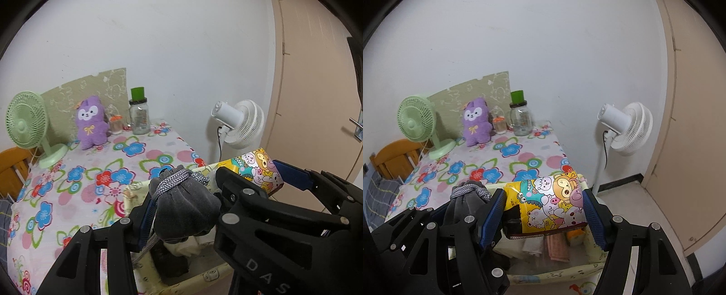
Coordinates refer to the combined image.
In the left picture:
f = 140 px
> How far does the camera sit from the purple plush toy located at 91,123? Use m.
Close to 0.444 m.
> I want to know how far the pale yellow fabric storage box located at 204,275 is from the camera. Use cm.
I'd estimate 9.7 cm.
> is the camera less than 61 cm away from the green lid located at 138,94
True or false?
true
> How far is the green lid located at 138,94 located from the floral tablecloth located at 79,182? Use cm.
Roughly 36.5 cm.
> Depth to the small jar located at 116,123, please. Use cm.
Roughly 52.9 cm from the viewpoint.
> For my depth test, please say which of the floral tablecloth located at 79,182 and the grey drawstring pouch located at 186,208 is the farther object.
The floral tablecloth sits farther back.
